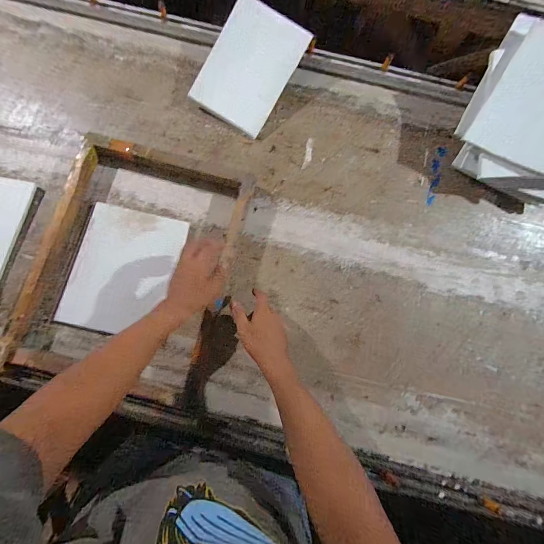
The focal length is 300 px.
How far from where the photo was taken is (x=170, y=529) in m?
0.293

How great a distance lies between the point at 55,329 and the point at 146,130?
1.631 ft

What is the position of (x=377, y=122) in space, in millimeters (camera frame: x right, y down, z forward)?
(259, -374, 742)

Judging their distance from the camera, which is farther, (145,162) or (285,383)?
(145,162)

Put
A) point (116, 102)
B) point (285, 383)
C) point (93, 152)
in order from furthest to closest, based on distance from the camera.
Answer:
point (116, 102), point (93, 152), point (285, 383)

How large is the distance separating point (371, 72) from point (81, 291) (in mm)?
849

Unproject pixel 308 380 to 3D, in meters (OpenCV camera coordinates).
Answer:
(0.073, 0.221, 0.639)

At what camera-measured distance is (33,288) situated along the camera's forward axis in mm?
580

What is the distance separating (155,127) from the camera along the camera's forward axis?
69.9 cm

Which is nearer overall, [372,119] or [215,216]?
[215,216]

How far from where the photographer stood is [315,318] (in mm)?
668

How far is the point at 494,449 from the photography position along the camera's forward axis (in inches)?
25.21

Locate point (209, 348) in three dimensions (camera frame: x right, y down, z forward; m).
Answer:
(-0.129, 0.156, 0.619)

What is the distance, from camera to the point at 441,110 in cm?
74.2

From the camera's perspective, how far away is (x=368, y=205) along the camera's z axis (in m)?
0.710

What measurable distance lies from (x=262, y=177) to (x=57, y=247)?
47.3 centimetres

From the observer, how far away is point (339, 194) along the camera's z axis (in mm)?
713

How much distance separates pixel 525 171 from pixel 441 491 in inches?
26.01

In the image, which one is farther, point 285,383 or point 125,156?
point 125,156

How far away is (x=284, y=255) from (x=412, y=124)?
1.512 ft

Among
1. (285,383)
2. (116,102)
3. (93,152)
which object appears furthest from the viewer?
(116,102)

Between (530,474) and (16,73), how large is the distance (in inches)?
56.65

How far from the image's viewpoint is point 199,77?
686 mm
